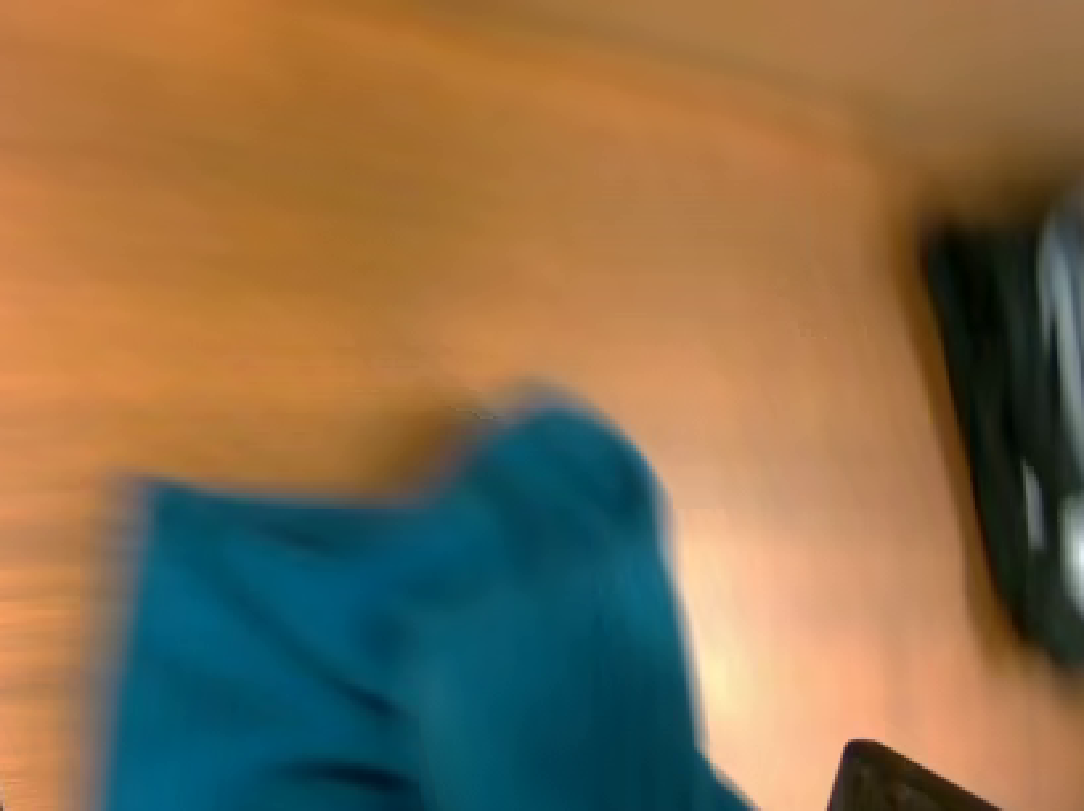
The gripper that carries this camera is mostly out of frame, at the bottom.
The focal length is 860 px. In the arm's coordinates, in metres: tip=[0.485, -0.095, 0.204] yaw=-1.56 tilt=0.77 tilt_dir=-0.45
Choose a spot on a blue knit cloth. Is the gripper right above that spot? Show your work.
Blue knit cloth: pixel (409, 777)
Spot straight below the gripper: (166, 705)
Error right in the picture ≈ 0.073 m
Error up in the picture ≈ -0.022 m
Picture right, in the arm's axes = (cos(yaw), sin(yaw)) = (cos(-1.56), sin(-1.56)) = (0.011, -1.000)
Picture up, in the arm's axes = (-sin(yaw), cos(yaw)) = (1.000, 0.011)
Move = error right * picture right + error up * picture up = 0.073 * (0.011, -1.000) + (-0.022) * (1.000, 0.011) = (-0.021, -0.073) m
Goal = tip + move = (0.485, -0.095) + (-0.021, -0.073) = (0.464, -0.168) m
Distance to move = sqrt((-0.021)^2 + (-0.073)^2) = 0.076 m
Lined up (within 0.02 m)? 0.076 >= 0.02, so no
